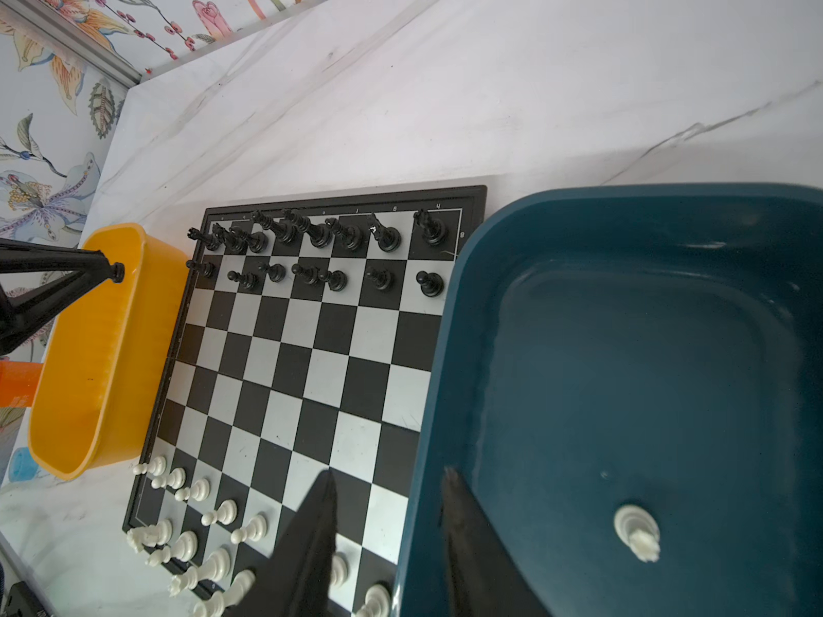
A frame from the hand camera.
**Question:** If this photo were printed on thin paper and viewed from the front, which side would the blue tray at (663, 363) be on, right or left? Answer in JSON.
**Answer:** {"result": "right"}

**Question:** If we cropped this photo down to only its left half, would the part of the yellow tray at (125, 352) still be in it? Answer in JSON.
**Answer:** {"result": "yes"}

**Question:** To slip past the blue tray at (663, 363) without contact, should the gripper travel along the left or right part of the frame? Answer in JSON.
**Answer:** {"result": "left"}

**Question:** Suppose another picture is butted against this photo's left edge. Is the yellow tray at (125, 352) nearer that shared border than the opposite edge? Answer in JSON.
**Answer:** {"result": "yes"}

